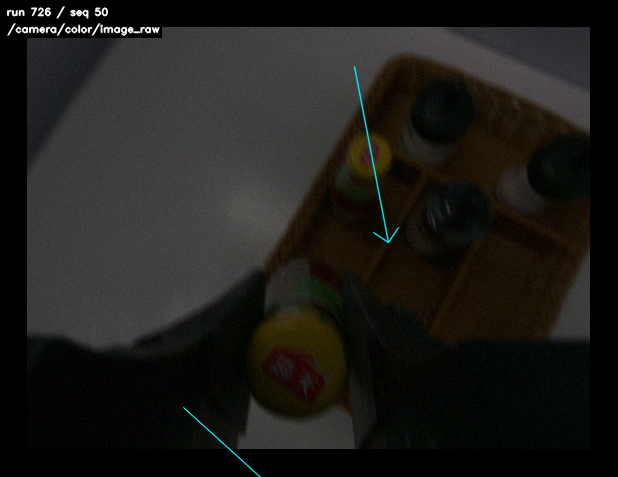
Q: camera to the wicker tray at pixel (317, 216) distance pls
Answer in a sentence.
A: Relative to the camera, the wicker tray at pixel (317, 216) sits at a depth of 431 millimeters.
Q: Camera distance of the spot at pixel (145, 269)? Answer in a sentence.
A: Seen from the camera, the spot at pixel (145, 269) lies at a depth of 447 millimeters.
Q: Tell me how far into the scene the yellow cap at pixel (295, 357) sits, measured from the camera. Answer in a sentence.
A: In camera coordinates, the yellow cap at pixel (295, 357) has a depth of 104 millimeters.
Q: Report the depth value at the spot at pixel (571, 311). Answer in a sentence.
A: The z-distance from the camera to the spot at pixel (571, 311) is 411 millimeters.
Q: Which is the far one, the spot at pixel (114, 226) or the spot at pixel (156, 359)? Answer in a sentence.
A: Of the two, the spot at pixel (114, 226) and the spot at pixel (156, 359), the farther is the spot at pixel (114, 226).
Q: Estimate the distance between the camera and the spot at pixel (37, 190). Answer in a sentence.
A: The camera is separated from the spot at pixel (37, 190) by 472 millimeters.
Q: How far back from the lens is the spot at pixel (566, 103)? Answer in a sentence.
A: In camera coordinates, the spot at pixel (566, 103) has a depth of 454 millimeters.
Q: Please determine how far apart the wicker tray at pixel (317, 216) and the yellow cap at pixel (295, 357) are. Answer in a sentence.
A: The wicker tray at pixel (317, 216) and the yellow cap at pixel (295, 357) are 333 millimeters apart.
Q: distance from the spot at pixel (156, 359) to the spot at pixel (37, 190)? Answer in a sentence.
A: The spot at pixel (156, 359) and the spot at pixel (37, 190) are 558 millimeters apart.
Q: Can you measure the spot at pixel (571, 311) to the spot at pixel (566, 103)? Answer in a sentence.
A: Between the spot at pixel (571, 311) and the spot at pixel (566, 103), the distance is 272 millimeters.
